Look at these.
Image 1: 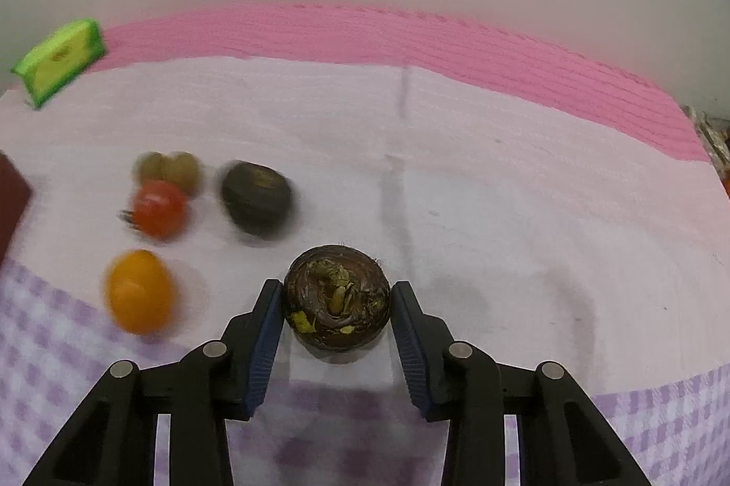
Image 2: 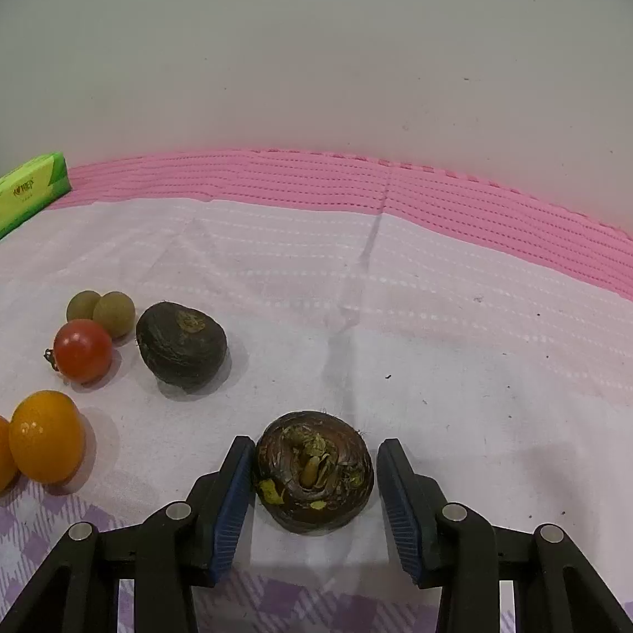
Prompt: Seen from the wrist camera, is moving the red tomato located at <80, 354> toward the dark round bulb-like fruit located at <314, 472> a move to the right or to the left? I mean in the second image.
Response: Right

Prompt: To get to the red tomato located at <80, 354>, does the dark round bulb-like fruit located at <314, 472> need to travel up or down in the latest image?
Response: Up

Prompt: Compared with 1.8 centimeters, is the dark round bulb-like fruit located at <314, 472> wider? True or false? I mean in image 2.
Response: True

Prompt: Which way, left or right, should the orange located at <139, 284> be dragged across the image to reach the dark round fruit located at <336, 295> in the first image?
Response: Right

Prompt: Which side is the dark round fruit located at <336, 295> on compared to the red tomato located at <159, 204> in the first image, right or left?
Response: Right

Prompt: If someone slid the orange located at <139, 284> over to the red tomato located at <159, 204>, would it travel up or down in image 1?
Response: Up

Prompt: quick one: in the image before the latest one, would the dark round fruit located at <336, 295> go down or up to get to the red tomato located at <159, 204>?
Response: Up

